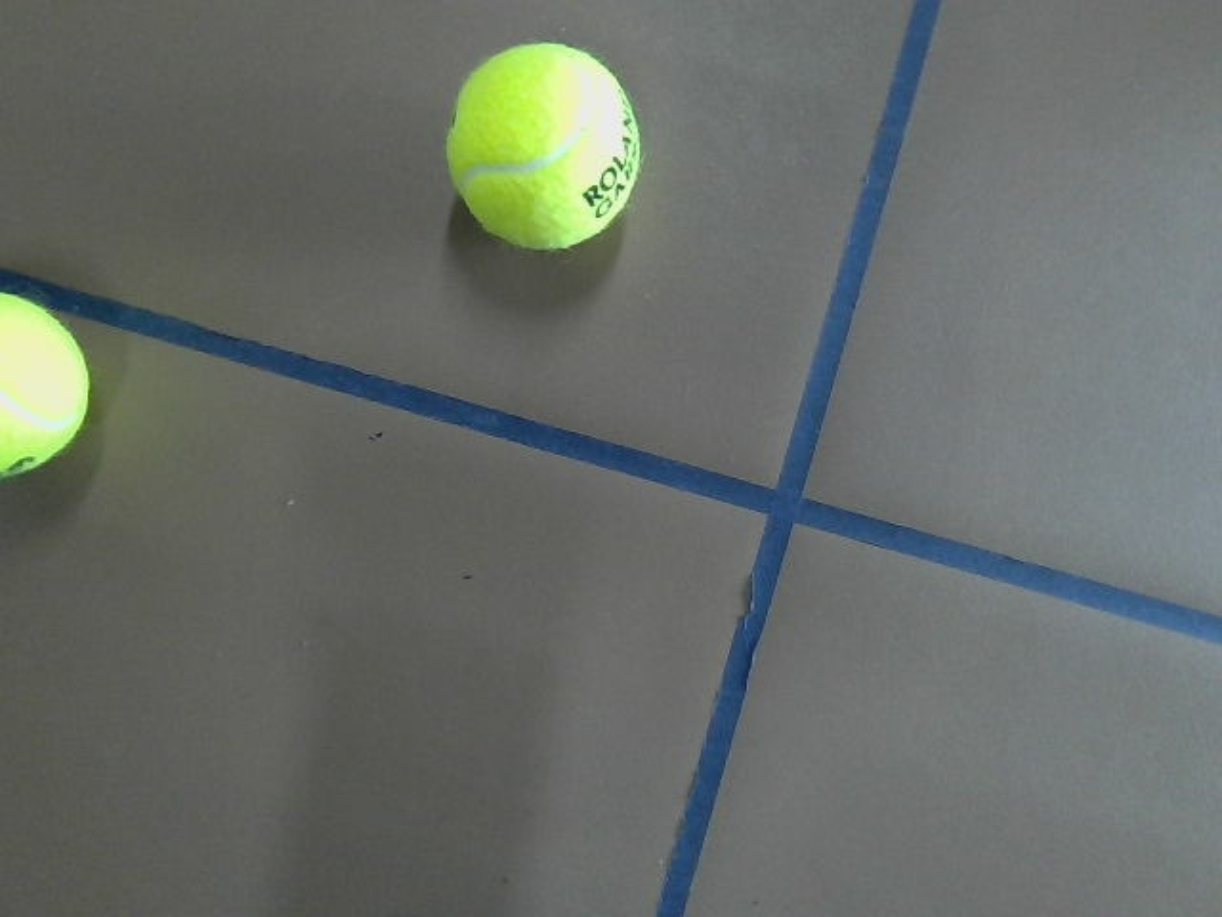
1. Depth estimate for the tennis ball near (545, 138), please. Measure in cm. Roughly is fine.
around 28 cm
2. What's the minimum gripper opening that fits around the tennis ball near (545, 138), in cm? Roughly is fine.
around 6 cm
